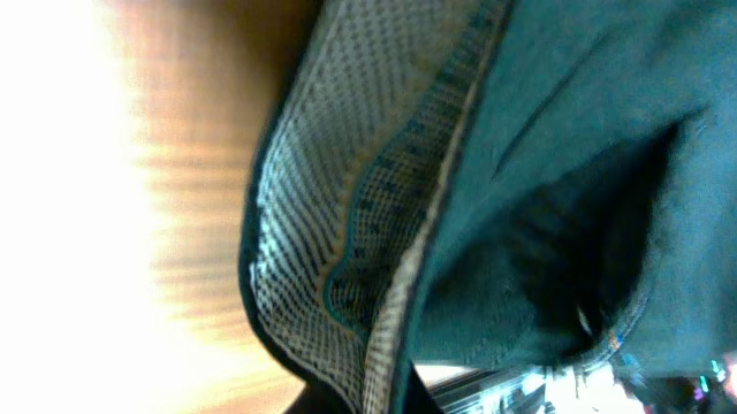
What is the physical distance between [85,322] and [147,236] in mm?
32

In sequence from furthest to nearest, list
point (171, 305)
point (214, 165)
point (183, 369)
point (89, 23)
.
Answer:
point (183, 369), point (171, 305), point (214, 165), point (89, 23)

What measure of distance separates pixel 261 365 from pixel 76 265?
0.085 metres

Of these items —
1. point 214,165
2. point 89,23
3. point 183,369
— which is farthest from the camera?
point 183,369

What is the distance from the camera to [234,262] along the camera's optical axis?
0.292 feet

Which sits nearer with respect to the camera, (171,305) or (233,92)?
(233,92)

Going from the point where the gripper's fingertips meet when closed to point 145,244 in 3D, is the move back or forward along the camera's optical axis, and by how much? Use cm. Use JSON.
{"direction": "back", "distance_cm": 2.2}

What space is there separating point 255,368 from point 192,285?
0.066 meters

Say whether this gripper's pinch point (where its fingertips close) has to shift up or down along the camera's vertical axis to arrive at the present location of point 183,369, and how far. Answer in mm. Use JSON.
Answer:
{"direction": "down", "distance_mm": 18}

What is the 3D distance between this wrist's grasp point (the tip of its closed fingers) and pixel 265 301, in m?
0.028

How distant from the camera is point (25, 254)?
65mm

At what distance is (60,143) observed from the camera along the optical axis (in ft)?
0.174

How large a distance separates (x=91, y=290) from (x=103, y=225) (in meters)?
0.021

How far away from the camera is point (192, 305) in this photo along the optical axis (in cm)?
9.5

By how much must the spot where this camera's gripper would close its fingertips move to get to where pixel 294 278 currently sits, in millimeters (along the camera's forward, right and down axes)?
(1, -18, -15)

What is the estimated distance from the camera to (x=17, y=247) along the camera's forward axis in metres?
0.063

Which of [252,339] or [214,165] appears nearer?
[214,165]

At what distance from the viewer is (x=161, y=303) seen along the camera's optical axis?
8.9 cm

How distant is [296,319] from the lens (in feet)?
0.320

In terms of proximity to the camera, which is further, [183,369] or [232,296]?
[183,369]

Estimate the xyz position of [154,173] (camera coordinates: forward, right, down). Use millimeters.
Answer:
(62, -36, -6)

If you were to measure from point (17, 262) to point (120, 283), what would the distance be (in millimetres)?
18

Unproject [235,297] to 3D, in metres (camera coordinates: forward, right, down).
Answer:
(0.100, -0.036, 0.024)

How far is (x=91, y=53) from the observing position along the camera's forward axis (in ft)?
0.152

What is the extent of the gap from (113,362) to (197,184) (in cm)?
6.9

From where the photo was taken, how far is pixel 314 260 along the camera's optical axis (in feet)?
0.316

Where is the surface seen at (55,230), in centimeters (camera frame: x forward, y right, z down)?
(6.3, -5.4, 0.4)
